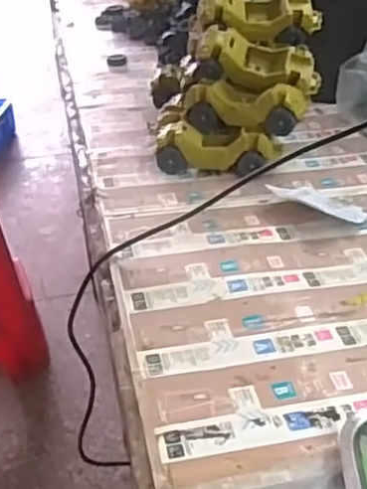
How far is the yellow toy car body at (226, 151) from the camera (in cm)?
92.5
